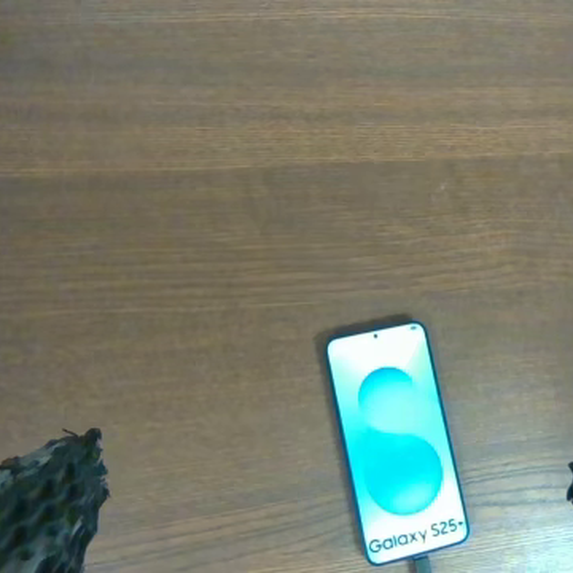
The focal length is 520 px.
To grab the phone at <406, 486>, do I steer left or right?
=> Hmm, right.
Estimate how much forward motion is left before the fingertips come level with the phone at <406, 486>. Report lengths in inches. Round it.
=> 8 in more.
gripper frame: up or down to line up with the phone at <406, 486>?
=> You'd move down.
